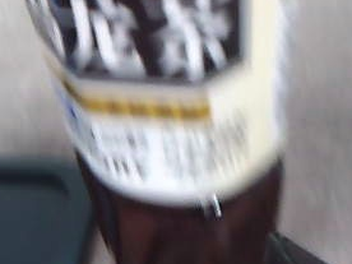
Query: The point at (157, 214) is how far from the camera? In cm, please. Digits only.
Result: 13.5
Query: The bottle located at (158, 69) is how far from the camera? In cm, please. Digits only.
Result: 10.1
Query: The point at (97, 204) is how far from the camera? In cm, please. Digits only.
Result: 15.4
Query: The point at (91, 88) is how far from the camera? In cm, please. Digits only.
Result: 11.0
Query: The point at (79, 226) is how far from the camera? In cm, please. Digits only.
Result: 24.1
Query: The point at (110, 246) is how far from the camera? In cm, please. Digits only.
Result: 16.9
